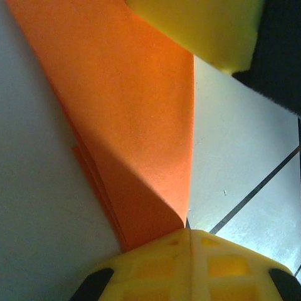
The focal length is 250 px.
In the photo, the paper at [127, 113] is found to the left of the gripper.
